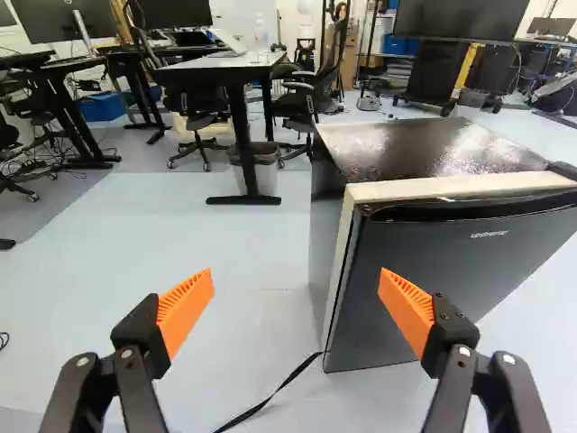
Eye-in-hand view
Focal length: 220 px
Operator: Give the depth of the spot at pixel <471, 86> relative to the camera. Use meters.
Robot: Close to 3.605m.
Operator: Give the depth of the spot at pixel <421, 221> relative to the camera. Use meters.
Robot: Close to 0.330m.
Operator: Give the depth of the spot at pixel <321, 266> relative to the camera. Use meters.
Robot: Close to 0.692m.
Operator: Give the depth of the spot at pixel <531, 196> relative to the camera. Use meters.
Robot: Close to 0.347m.
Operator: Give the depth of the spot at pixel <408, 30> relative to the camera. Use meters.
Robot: Close to 2.990m.
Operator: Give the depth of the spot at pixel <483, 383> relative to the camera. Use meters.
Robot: Close to 0.101m.
